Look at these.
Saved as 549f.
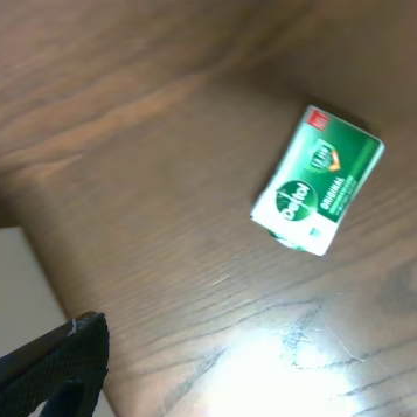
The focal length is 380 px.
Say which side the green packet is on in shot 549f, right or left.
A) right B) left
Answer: A) right
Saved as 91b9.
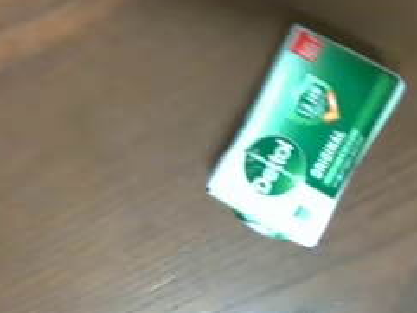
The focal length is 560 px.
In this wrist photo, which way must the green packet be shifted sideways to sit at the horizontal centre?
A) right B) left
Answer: B) left
